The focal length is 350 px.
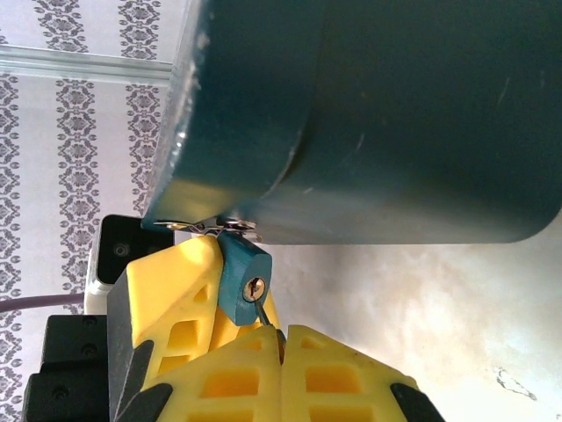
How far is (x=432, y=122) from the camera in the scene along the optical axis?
0.206 ft

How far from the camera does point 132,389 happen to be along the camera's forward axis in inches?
4.30

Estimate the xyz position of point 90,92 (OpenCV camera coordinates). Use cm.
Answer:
(-40.6, -26.0, 73.0)

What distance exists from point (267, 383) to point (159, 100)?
825mm

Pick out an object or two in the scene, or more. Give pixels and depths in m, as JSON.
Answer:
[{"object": "brass keyhole", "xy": [254, 287], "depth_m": 0.112}, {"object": "teal padlock", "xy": [234, 276], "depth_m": 0.110}, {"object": "box", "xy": [395, 113], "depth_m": 0.060}, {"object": "thin key", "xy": [263, 316], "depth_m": 0.115}, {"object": "marbled table", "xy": [421, 308], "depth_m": 0.143}]

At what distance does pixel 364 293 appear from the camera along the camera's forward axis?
179 mm

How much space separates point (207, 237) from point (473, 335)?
0.328 feet

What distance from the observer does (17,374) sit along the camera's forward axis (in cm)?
59.0

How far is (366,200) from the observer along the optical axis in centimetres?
7.1

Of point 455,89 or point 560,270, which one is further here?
point 560,270

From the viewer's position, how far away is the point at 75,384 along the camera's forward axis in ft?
0.449

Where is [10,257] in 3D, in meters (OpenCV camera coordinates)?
(-0.489, 0.077, 0.618)

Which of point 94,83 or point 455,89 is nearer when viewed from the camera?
point 455,89

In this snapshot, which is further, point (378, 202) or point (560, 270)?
point (560, 270)

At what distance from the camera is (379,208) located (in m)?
0.076

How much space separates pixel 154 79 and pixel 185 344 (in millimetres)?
787

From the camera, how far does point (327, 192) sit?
0.222 feet

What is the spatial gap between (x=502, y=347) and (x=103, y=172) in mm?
753
